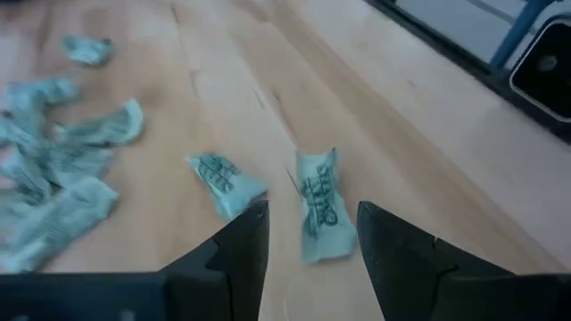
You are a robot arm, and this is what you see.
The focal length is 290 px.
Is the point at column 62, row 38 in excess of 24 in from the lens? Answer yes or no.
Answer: no
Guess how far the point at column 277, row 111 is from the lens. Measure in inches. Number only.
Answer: 7.8
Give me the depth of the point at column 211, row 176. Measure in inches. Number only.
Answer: 6.2
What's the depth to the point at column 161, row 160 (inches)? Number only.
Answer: 7.1
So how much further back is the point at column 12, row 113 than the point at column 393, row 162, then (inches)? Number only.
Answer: 1.7
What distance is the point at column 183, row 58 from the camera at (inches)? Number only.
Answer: 9.8
